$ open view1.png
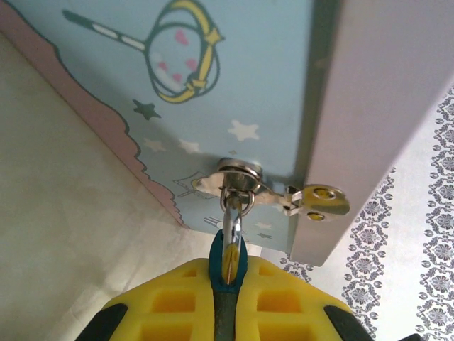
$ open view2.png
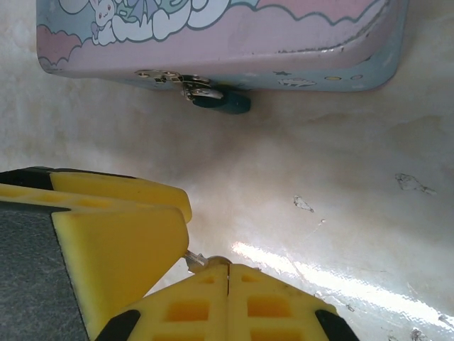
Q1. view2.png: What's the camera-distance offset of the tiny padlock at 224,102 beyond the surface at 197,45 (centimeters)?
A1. 5.4

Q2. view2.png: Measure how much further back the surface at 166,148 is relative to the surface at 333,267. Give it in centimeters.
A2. 6.2

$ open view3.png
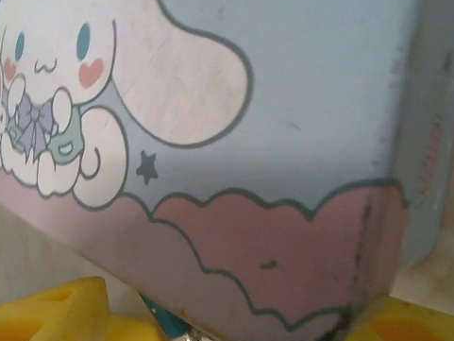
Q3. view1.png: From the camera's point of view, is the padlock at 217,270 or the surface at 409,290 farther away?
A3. surface at 409,290

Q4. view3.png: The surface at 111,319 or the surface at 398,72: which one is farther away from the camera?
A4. surface at 111,319

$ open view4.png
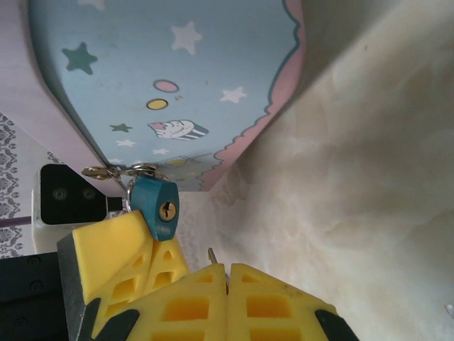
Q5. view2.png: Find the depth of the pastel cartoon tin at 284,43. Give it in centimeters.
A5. 7.7

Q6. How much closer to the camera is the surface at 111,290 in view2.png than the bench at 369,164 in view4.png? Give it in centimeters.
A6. 2.6

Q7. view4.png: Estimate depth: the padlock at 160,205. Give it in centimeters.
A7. 11.9

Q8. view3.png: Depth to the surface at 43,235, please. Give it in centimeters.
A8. 23.3

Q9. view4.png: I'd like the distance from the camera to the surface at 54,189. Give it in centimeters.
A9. 18.7

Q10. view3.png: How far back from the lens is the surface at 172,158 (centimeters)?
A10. 6.5

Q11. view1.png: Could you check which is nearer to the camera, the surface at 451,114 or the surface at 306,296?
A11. surface at 306,296

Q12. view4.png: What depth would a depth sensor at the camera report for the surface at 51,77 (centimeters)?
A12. 6.5

